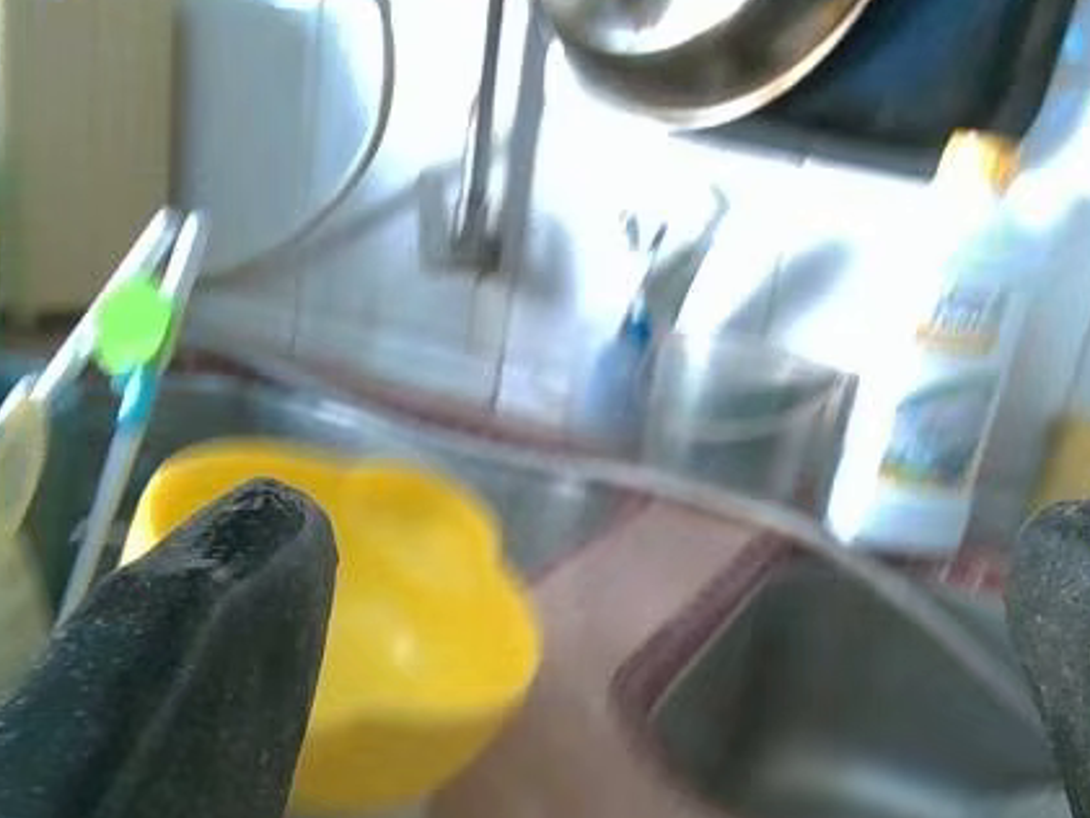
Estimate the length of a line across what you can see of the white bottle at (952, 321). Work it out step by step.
Real span ≈ 22.6 cm
Edge pixels: (890, 549), (1003, 140)
Span in pixels = √((1003 − 890)² + (549 − 140)²) = 424 px
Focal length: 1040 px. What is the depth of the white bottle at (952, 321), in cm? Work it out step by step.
Distance = focal length × real span ÷ span in pixels = 1040 × 22.6 ÷ 424 = 55.4 cm
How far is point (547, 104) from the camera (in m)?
0.710
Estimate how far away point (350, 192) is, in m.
0.784
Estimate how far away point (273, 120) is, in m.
0.800
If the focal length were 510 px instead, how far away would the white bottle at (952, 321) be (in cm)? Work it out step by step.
Distance = focal length × real span ÷ span in pixels = 510 × 22.6 ÷ 424 = 27.2 cm
